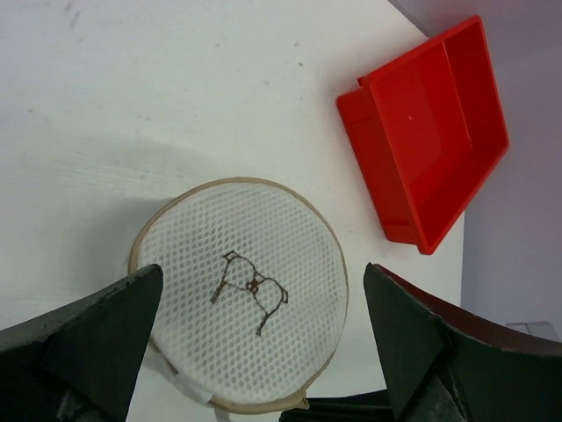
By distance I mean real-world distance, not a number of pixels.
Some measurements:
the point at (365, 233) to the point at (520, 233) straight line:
42.9 cm
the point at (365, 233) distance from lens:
55.5 cm
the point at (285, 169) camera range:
45.2 cm
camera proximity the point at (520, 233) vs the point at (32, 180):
the point at (32, 180)
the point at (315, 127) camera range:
48.9 cm
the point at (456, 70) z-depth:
75.1 cm
